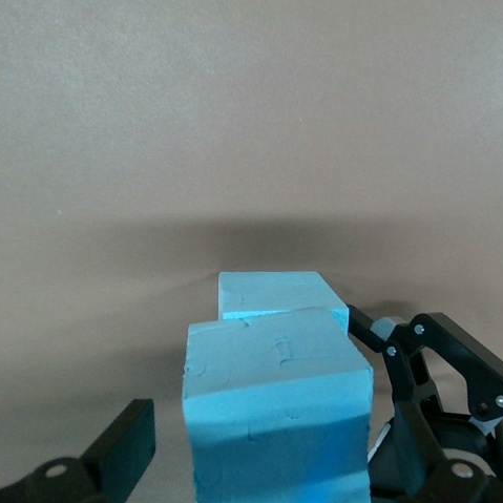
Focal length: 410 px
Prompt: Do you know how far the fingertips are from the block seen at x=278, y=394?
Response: 40 mm

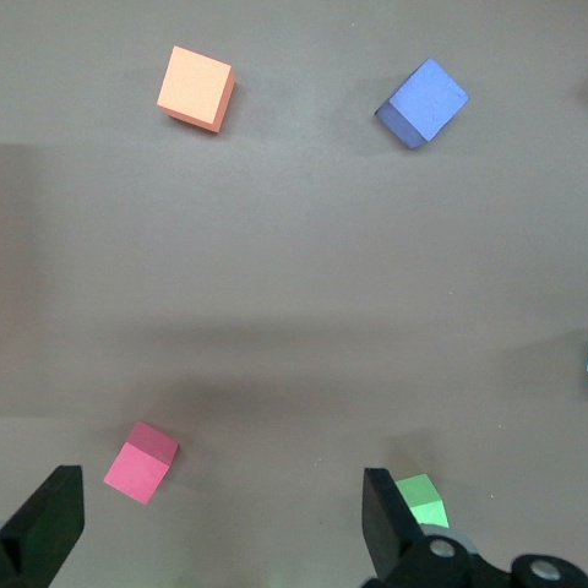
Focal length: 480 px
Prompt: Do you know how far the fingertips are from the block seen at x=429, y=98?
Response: 446 mm

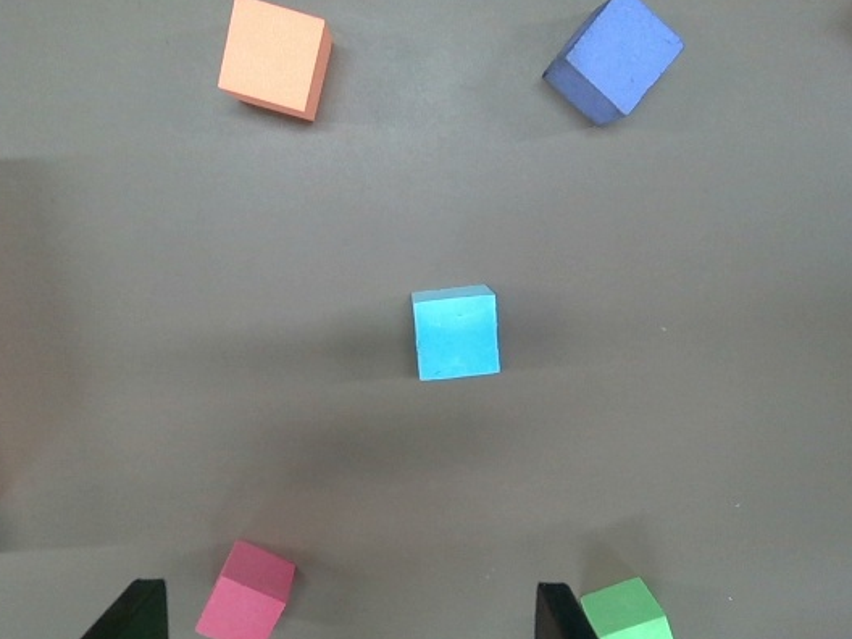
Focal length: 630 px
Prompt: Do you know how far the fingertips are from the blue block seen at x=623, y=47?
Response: 405 mm

